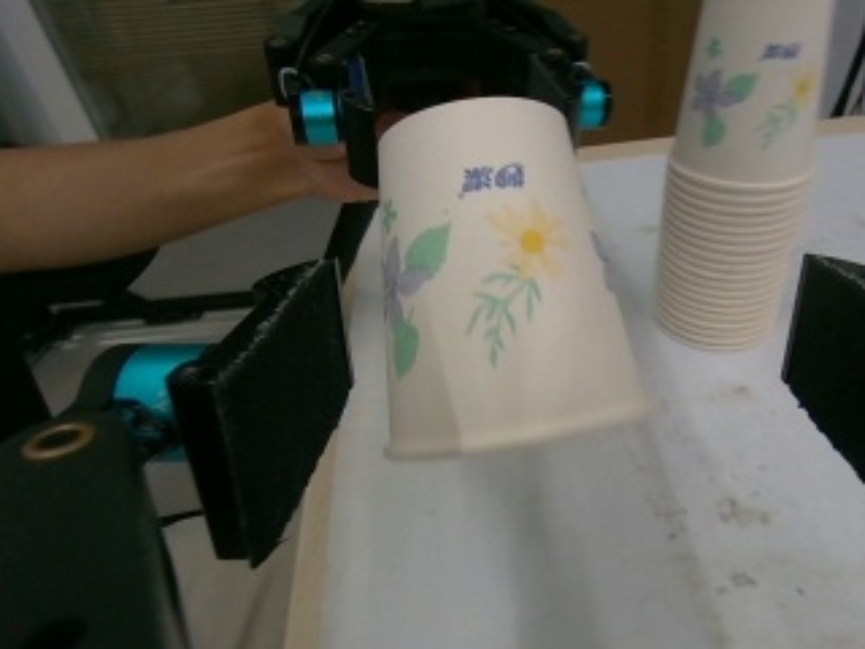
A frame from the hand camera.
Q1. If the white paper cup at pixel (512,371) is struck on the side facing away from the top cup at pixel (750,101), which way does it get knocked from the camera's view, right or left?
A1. Right.

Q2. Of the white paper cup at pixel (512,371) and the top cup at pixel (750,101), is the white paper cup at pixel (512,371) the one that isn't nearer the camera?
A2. No.

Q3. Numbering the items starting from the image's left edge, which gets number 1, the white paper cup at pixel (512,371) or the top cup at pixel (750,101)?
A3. The white paper cup.

